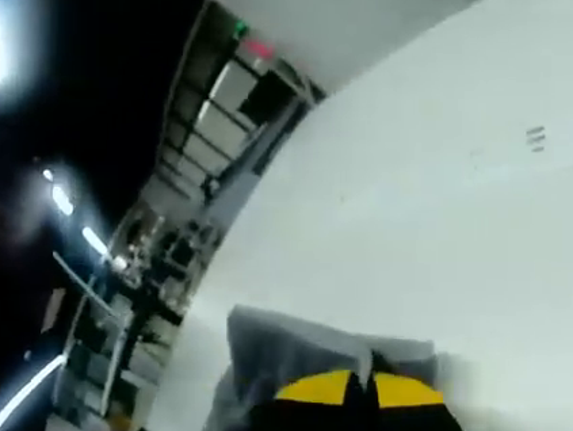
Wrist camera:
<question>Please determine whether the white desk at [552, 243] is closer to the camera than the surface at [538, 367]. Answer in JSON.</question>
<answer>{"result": false}</answer>
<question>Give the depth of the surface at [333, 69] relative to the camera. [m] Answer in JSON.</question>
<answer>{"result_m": 2.35}</answer>
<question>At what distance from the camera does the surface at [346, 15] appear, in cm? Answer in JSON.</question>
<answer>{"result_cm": 196}</answer>
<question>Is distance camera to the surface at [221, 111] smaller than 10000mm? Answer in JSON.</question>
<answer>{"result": true}</answer>
